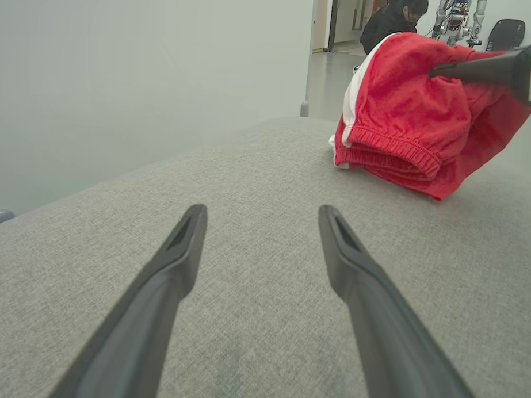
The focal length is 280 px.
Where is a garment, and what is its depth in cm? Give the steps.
Position in the image: (415, 121)
Opposite edges: (349, 85), (510, 139)
Apparent size = √((510 − 349)² + (139 − 85)²) = 170 px
Real size ≈ 15.8 cm
Depth = focal length × real size / apparent size = 280 × 15.8 / 170 = 26.0 cm
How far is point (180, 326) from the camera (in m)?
0.16
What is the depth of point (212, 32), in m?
0.69
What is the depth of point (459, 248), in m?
0.22
